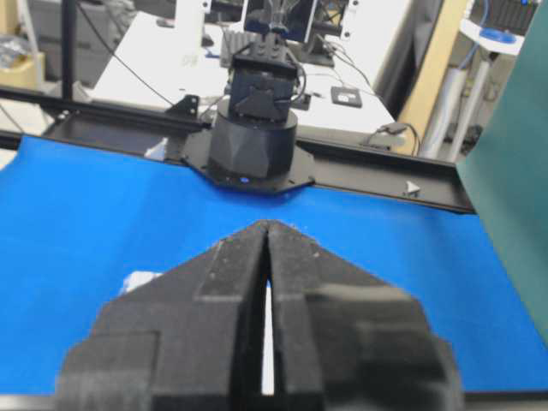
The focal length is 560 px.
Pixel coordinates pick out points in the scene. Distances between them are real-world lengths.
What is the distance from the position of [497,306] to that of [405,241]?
0.463ft

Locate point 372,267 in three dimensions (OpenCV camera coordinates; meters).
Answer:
(0.119, 0.064, 0.654)

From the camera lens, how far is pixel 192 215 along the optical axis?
69.0 cm

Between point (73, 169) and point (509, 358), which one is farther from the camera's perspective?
point (73, 169)

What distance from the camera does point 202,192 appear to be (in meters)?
0.74

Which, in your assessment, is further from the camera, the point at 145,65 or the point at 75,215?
the point at 145,65

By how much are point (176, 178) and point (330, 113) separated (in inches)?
19.36

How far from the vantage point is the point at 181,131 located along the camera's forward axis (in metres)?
0.91

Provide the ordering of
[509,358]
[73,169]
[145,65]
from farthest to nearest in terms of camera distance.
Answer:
[145,65] > [73,169] > [509,358]

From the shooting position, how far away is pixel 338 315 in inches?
3.01

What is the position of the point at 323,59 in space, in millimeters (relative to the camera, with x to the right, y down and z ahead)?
(142, -413, 1494)

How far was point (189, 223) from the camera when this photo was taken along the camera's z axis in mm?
672

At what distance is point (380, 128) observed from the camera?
1105 millimetres

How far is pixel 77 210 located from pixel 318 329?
0.63 m

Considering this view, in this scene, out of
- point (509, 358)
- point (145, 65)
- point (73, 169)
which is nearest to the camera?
point (509, 358)

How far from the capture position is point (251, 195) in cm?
75.4

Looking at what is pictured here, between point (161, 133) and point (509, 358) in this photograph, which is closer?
point (509, 358)

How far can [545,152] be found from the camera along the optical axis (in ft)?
1.93

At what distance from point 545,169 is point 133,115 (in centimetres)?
61.8

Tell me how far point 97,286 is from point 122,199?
171 millimetres

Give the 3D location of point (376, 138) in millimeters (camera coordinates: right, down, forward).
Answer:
(210, -149, 1107)

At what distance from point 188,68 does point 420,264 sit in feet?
2.46

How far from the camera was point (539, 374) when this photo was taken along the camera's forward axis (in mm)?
540
